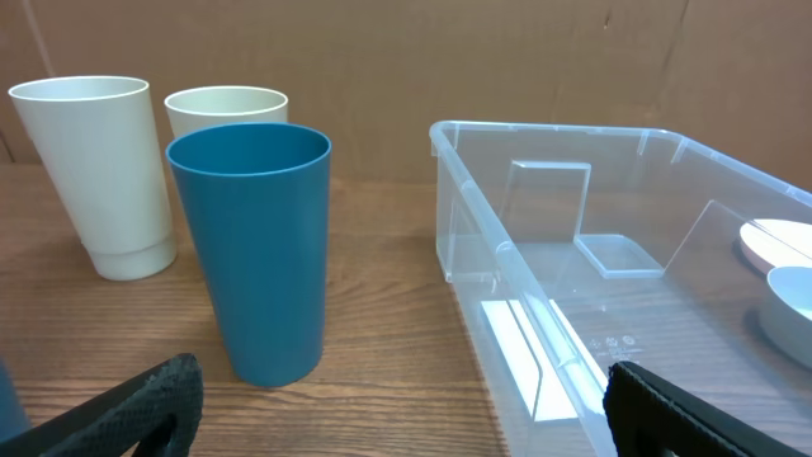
Along where the gripper points, the separation between its tips and the container at (593,215) is 35 cm.
To center on the container at (593,215), the arm must translate right.
